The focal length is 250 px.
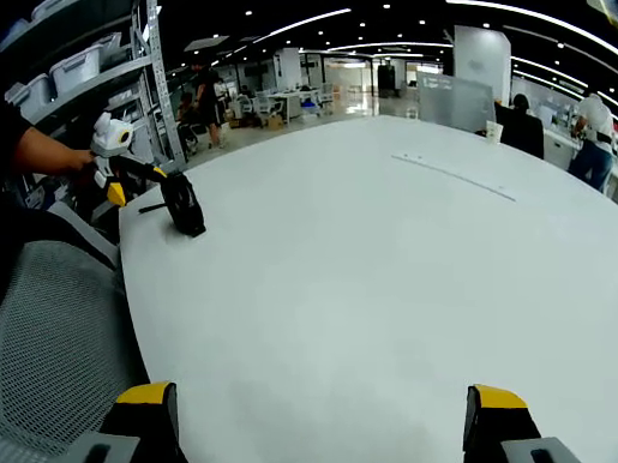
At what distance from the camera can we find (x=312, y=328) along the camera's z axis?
0.662 feet

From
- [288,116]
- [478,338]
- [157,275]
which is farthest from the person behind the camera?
[288,116]

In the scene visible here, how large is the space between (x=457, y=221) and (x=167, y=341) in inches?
14.76

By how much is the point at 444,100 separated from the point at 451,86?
90 mm

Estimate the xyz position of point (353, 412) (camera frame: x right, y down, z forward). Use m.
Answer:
(0.029, 0.122, 0.140)

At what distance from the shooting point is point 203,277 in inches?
10.60

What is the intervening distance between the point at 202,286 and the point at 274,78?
6.107 m

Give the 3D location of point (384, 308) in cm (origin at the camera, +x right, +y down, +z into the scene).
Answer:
(6.7, 6.7, 20.9)

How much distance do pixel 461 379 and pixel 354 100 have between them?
229.53 inches

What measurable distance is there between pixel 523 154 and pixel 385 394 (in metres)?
0.856

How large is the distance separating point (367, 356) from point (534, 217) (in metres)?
0.373

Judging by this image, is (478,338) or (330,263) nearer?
(478,338)

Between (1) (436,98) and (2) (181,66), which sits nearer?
(1) (436,98)

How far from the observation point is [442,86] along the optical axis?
38.30 inches

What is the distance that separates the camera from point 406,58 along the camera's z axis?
4.605 m

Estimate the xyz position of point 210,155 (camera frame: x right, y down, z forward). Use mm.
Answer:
(-1464, -1163, 3487)

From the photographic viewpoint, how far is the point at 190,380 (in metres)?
0.167

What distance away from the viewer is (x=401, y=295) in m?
0.219

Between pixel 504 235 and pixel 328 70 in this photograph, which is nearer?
pixel 504 235

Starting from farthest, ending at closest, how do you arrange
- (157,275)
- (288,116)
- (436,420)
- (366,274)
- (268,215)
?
(288,116) > (268,215) > (157,275) > (366,274) > (436,420)

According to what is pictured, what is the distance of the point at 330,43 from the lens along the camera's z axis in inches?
195.17

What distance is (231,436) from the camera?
12.9 centimetres

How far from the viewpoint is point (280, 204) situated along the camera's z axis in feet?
1.252
